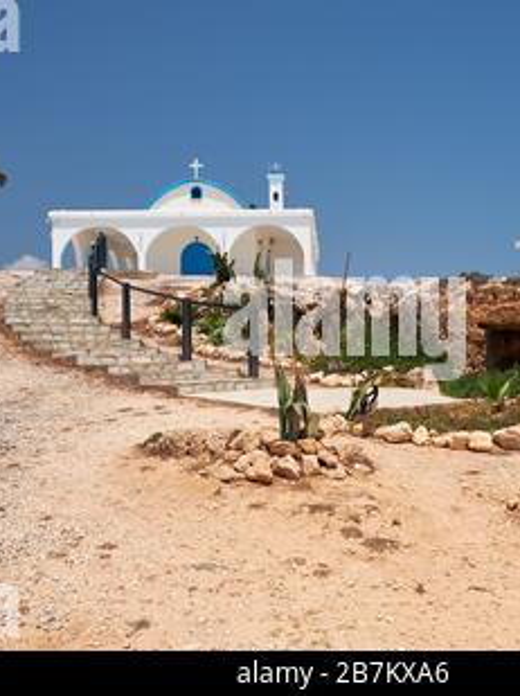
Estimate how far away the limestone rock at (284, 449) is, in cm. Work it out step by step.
Edge pixels: (266, 448), (298, 449)
True size: about 27.6 cm
Apparent size = sqrt((298 - 266)^2 + (449 - 448)^2) = 32 px
Focal length: about 730 px
Distance = focal length * true size / apparent size = 730 * 27.6 / 32 = 629.6 cm
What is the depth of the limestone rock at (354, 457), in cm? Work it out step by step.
Edge pixels: (339, 455), (374, 460)
True size: about 32.0 cm
Apparent size = sqrt((374 - 339)^2 + (460 - 455)^2) = 35 px
Distance = focal length * true size / apparent size = 730 * 32.0 / 35 = 667.4 cm
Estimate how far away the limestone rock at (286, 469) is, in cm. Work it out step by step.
Edge pixels: (271, 468), (300, 468)
True size: about 24.6 cm
Apparent size = 300 - 271 = 29 px
Distance = focal length * true size / apparent size = 730 * 24.6 / 29 = 619.2 cm
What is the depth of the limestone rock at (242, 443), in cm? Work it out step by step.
Edge pixels: (228, 443), (261, 443)
True size: about 29.1 cm
Apparent size = 261 - 228 = 33 px
Distance = focal length * true size / apparent size = 730 * 29.1 / 33 = 643.7 cm
